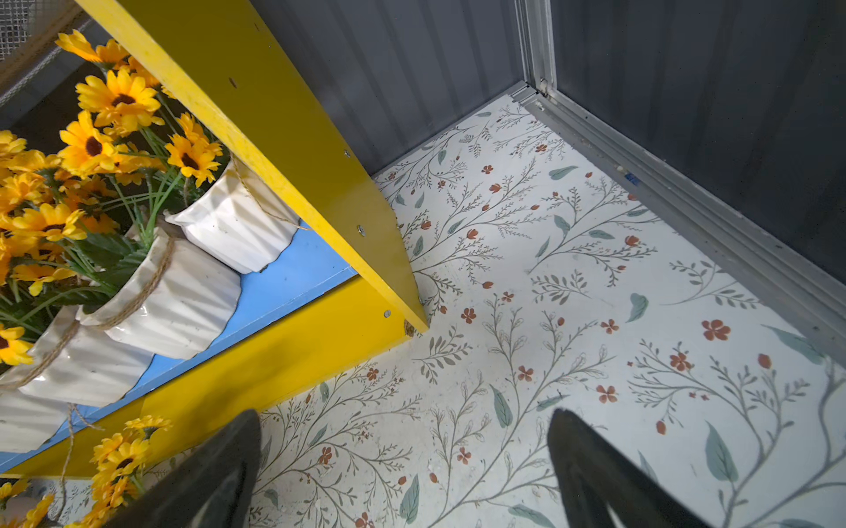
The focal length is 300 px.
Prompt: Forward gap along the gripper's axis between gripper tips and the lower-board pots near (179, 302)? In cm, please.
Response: roughly 13.7 centimeters

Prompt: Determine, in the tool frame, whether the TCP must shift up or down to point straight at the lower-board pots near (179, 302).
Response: down

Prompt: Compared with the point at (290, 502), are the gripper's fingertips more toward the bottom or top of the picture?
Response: top

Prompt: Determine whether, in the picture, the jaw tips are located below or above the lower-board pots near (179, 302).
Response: below

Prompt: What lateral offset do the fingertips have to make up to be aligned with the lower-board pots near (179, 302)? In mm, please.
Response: 189 millimeters left

